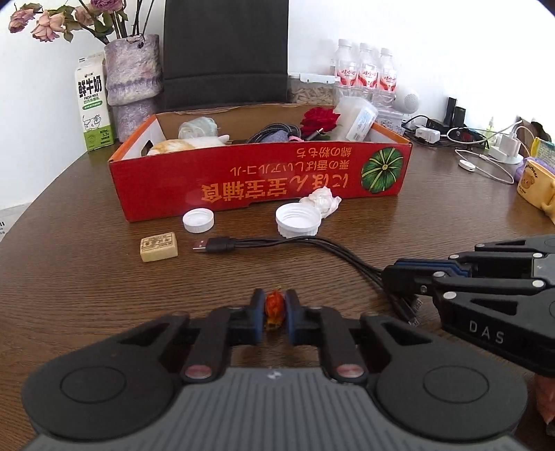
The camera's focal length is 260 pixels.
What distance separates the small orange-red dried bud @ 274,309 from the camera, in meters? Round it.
0.14
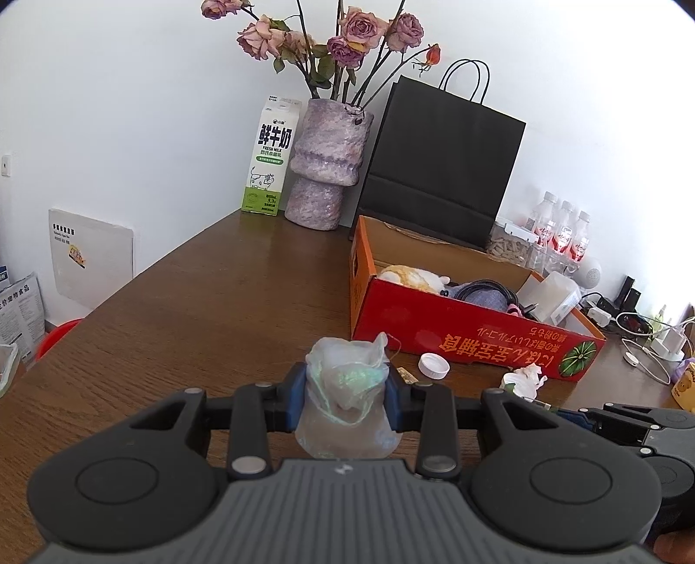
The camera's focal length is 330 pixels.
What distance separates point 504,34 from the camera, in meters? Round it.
0.48
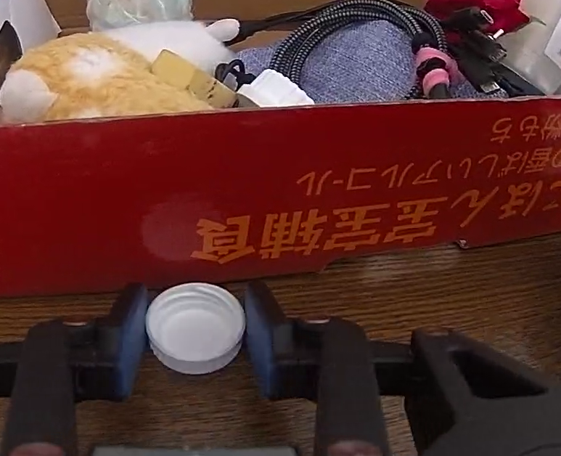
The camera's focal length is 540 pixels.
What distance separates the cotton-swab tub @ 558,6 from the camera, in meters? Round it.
0.24
